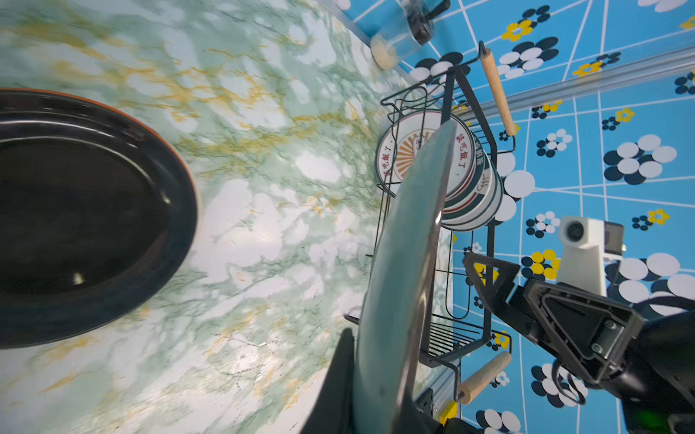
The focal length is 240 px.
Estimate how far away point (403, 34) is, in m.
0.453
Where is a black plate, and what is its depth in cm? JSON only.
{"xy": [100, 210], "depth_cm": 19.3}
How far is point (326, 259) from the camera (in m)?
0.385
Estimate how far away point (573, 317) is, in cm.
21.2
